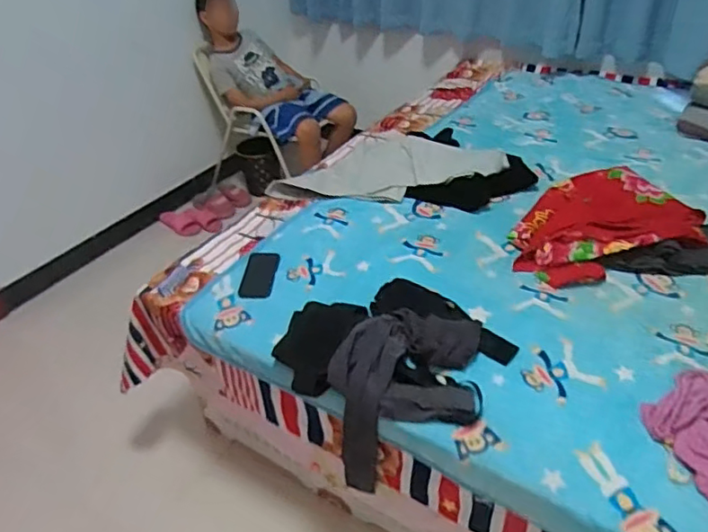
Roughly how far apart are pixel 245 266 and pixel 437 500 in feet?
2.453

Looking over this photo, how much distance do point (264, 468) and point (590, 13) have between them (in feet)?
6.782

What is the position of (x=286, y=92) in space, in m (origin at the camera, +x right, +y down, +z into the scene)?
(-0.328, -0.842, 2.800)

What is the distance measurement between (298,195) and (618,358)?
1.041 meters

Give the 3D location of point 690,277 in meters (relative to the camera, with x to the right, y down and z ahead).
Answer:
(0.790, 0.026, 1.357)

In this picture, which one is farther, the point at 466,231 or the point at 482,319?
the point at 466,231

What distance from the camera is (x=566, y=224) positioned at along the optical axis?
1.464m

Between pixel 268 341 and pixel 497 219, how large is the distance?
72.3cm

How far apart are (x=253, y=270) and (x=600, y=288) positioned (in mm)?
843

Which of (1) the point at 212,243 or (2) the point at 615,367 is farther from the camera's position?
(1) the point at 212,243

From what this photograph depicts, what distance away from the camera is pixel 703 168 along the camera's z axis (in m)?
1.742

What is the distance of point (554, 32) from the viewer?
235.0 cm

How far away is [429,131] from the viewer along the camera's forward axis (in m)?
2.118

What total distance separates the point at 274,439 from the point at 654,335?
1.020 m

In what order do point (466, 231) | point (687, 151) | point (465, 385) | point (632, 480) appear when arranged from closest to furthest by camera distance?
point (632, 480) < point (465, 385) < point (466, 231) < point (687, 151)

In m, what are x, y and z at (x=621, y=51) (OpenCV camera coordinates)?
(1.034, -0.829, 2.237)

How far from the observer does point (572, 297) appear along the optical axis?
1.321 meters

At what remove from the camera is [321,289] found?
140.9 cm

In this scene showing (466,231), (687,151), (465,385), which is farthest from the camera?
(687,151)

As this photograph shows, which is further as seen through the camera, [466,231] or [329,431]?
[466,231]

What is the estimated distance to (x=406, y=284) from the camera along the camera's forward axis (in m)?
1.349

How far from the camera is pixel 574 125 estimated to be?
6.709ft

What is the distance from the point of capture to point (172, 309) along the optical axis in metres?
1.460
